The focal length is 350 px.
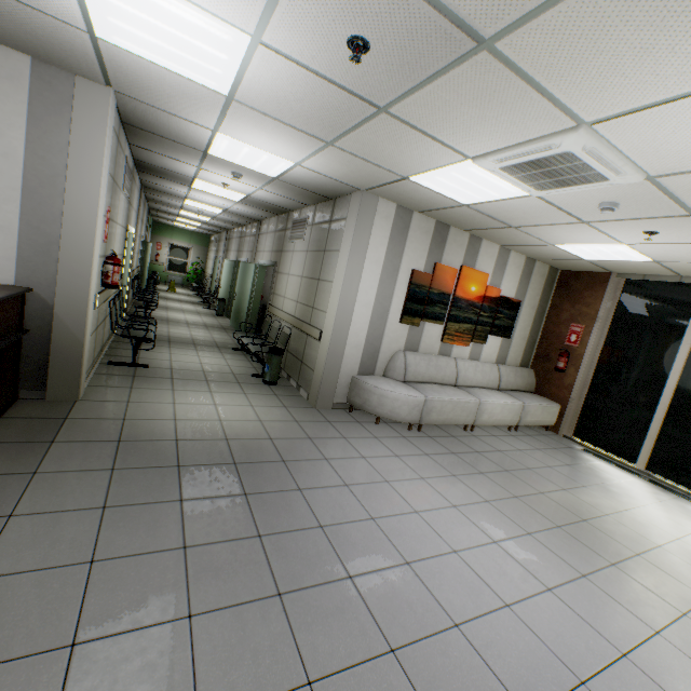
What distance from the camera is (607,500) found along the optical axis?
14.6 ft

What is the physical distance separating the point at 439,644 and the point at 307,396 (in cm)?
396

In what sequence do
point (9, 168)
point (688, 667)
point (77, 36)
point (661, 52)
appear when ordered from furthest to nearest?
point (9, 168) > point (77, 36) > point (688, 667) > point (661, 52)

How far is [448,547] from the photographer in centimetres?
286

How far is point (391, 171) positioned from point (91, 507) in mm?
4193

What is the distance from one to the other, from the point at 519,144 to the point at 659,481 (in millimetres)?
5995

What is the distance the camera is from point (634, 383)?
6156mm

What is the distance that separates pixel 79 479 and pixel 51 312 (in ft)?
6.52

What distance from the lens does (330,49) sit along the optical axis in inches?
84.4

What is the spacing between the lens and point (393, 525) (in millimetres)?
2988

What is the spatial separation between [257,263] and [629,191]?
26.9 ft

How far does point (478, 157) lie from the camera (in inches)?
122

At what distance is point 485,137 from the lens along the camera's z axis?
9.08 ft

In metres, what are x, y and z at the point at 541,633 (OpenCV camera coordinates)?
(1.27, 1.86, 2.24)

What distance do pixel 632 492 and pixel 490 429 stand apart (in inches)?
82.2

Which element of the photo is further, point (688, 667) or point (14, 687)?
point (688, 667)

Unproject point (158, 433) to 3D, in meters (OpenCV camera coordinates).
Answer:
(-1.96, 0.92, 3.62)

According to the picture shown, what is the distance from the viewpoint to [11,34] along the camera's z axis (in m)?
2.81

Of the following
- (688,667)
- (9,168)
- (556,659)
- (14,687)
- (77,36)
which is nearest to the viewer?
(14,687)

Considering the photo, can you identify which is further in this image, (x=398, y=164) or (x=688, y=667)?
(x=398, y=164)

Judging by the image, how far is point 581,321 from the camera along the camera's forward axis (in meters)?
6.88

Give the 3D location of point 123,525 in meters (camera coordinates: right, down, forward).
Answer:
(-1.51, 1.22, 2.35)

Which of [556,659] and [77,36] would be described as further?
[77,36]
